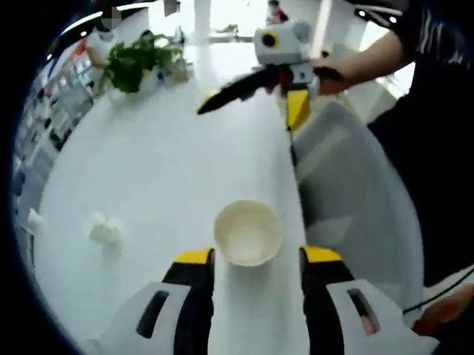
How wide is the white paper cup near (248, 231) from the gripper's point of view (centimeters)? Close to 6.9 centimeters.
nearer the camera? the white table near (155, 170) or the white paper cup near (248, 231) That's the white paper cup.
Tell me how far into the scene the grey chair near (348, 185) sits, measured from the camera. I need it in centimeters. About 25.8 centimeters from the camera.
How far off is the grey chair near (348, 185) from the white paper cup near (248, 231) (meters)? Around 0.211 meters, point to point.
